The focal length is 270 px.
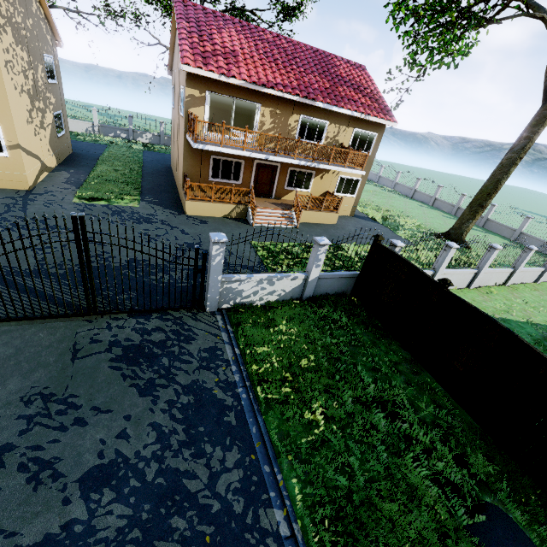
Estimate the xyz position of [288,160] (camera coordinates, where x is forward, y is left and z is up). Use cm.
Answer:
(1432, -78, 593)

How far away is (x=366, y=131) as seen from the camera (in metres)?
18.2

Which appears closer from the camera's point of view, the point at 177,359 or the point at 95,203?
the point at 177,359

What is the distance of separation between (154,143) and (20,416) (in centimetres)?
3169

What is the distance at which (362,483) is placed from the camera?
203 inches

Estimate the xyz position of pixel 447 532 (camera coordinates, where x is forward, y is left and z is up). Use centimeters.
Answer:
(478, -304, -452)

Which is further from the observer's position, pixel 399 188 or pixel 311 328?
pixel 399 188

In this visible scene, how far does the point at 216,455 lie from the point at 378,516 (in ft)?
9.78

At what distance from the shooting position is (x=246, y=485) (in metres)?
4.81

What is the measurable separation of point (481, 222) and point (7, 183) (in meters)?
36.3

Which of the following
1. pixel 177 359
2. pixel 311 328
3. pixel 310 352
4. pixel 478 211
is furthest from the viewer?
pixel 478 211

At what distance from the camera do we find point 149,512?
4242mm

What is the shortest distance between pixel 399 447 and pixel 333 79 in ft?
65.0

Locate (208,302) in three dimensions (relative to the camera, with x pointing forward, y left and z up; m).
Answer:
(8.37, 1.97, -0.88)

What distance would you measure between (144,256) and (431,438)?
34.6 feet

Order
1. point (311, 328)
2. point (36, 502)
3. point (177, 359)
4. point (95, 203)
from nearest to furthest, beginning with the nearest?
point (36, 502)
point (177, 359)
point (311, 328)
point (95, 203)

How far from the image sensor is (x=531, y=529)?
506 cm

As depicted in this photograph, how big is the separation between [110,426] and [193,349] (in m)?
2.36

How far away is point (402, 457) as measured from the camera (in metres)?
5.79

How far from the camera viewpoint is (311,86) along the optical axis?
1600 centimetres

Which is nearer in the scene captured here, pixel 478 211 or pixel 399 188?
pixel 478 211

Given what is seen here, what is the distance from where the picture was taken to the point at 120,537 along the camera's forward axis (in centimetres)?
395

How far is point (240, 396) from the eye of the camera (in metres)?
6.29
